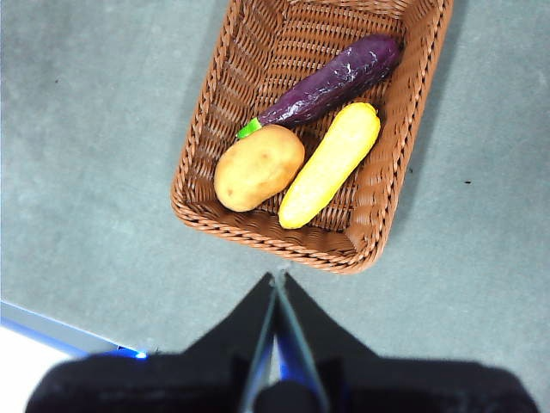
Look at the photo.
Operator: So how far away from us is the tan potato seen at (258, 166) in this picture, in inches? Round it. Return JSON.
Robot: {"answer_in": 13}
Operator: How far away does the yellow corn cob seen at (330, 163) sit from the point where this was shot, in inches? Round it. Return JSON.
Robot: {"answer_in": 14}
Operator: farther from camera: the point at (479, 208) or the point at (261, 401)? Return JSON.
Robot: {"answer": "point at (479, 208)"}
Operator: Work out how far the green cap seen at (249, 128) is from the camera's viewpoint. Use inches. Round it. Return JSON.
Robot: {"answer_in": 15}
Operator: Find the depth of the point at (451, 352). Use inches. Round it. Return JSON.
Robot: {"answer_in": 14}
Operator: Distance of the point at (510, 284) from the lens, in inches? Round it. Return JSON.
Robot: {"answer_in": 14}
